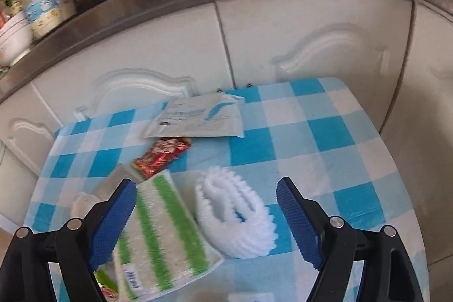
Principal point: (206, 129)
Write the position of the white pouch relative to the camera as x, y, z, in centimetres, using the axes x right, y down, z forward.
(-1.6, -0.8, 28.6)
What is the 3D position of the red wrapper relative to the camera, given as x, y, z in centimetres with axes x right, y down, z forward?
(-6.0, 3.8, 25.7)
